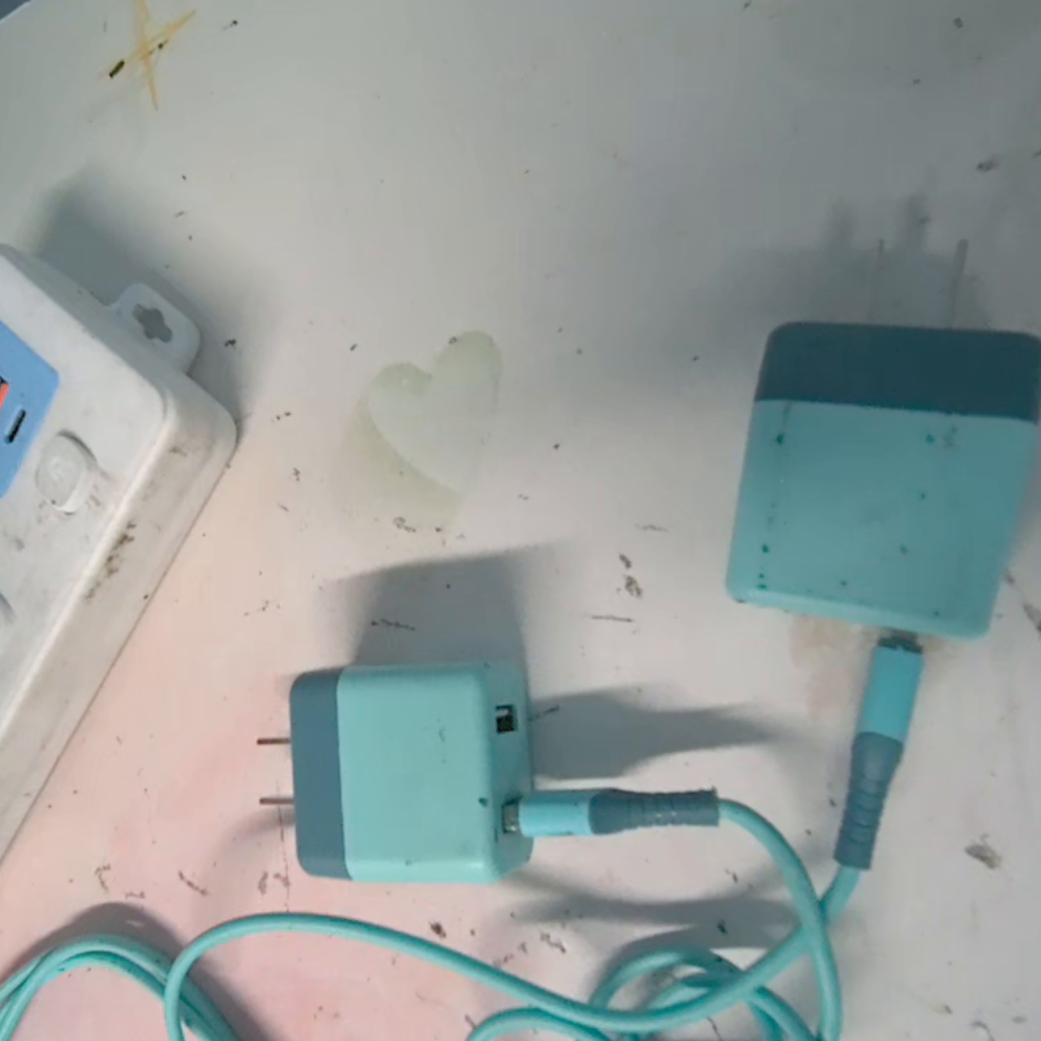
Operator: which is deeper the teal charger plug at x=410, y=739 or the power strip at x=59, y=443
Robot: the power strip
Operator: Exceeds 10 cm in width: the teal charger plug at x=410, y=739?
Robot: no
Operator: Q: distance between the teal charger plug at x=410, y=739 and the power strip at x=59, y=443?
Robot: 11 cm
